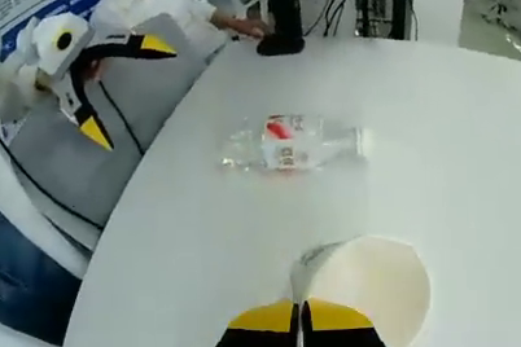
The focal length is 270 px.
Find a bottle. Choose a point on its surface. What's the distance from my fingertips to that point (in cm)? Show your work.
Where the fingertips would meet: at (318, 288), depth ~ 12.8 cm
Bottle: at (289, 141), depth ~ 27.1 cm
Ahead = object depth - fingertip depth = 27.1 - 12.8 = 14.3 cm
Right of the fingertips ~ -1.7 cm
Down from the fingertips ~ -9.1 cm
Total distance = sqrt(ahead**2 + right**2 + down**2) = sqrt(14.3**2 + (-1.7)**2 + (-9.1)**2) = 17.0 cm
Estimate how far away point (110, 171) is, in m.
0.334
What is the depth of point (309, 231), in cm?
26.0
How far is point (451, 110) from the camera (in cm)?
36.1
